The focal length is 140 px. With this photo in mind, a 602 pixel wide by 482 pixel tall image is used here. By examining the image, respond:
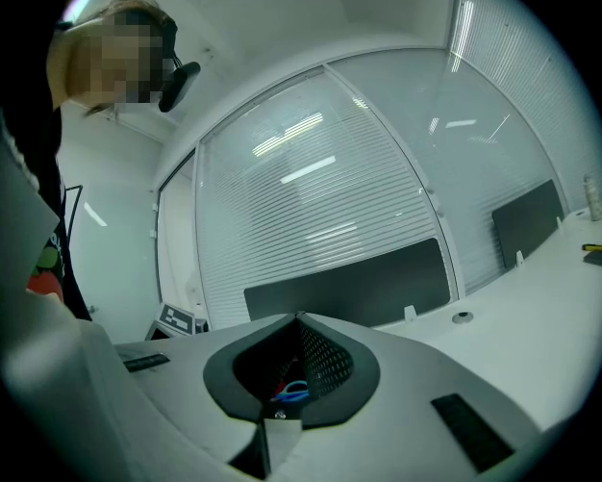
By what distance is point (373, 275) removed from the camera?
423 millimetres

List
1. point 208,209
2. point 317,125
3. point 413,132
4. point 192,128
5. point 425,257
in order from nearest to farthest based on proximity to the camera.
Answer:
point 425,257, point 413,132, point 317,125, point 208,209, point 192,128

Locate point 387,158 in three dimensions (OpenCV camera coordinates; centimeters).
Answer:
(32.8, -31.5, 46.3)

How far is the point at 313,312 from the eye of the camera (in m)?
0.480

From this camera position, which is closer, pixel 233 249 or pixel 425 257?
pixel 425 257

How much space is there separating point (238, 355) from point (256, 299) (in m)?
0.574

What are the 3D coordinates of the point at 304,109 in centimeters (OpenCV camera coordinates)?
(1.9, -71.1, 62.4)

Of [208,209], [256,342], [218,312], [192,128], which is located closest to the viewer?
[256,342]

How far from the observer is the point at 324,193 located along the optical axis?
545 mm

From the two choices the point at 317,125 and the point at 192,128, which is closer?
the point at 317,125

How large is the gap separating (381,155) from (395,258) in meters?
0.391

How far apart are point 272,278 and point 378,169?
59.6 centimetres

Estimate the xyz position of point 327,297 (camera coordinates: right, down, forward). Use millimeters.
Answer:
(89, 192, 468)

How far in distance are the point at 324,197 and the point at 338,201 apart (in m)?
0.055

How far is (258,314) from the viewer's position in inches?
22.05

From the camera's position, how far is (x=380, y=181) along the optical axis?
1.545 ft

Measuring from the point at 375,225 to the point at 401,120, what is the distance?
487 millimetres

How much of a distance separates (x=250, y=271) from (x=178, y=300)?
92.4 centimetres

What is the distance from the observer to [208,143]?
914mm

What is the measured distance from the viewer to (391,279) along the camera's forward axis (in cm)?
40.2

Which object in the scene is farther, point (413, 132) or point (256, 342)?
point (413, 132)

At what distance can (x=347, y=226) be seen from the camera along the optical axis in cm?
50.4

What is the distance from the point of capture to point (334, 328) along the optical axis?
0.257ft
